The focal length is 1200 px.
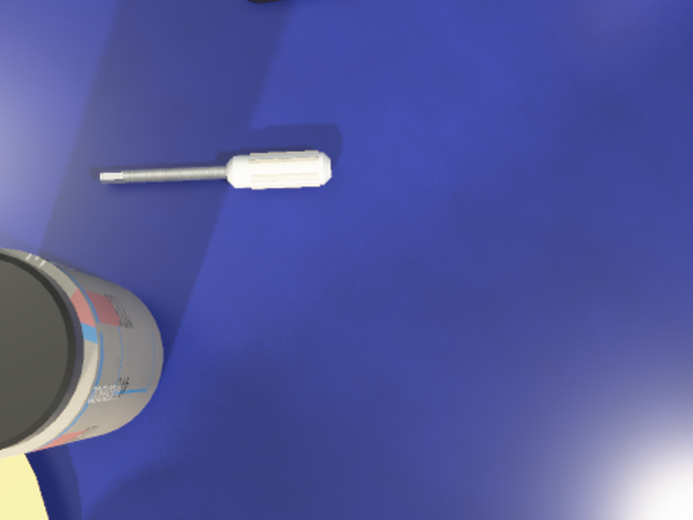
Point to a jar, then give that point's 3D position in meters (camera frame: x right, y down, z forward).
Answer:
(14, 353), at (-0.100, 0.028, 0.364)

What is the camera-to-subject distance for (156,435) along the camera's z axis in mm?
510

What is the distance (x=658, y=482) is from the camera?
1.657 ft

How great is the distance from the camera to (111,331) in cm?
40.9

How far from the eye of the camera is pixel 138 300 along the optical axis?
502 millimetres

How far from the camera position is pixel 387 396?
1.674ft

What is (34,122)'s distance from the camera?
523 mm

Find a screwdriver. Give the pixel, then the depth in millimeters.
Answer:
(241,172), 506 millimeters
